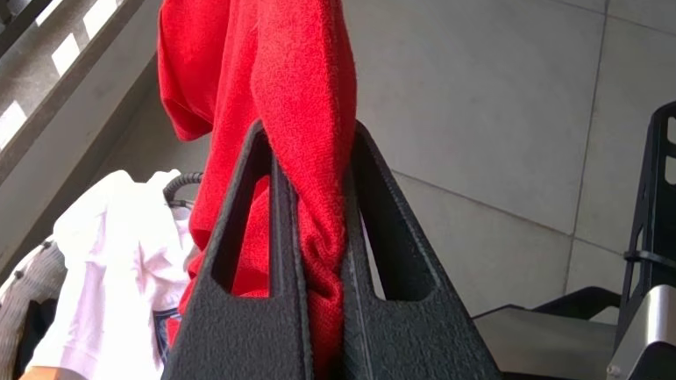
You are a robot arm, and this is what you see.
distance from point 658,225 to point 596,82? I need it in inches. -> Approx. 32.3 in
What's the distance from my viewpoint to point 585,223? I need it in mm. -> Approx. 1126 mm
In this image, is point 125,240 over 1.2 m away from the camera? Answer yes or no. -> No
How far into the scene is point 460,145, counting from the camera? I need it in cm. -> Approx. 117.3 cm
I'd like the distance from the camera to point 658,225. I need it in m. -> Approx. 0.569 m
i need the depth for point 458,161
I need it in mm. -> Approx. 1156 mm
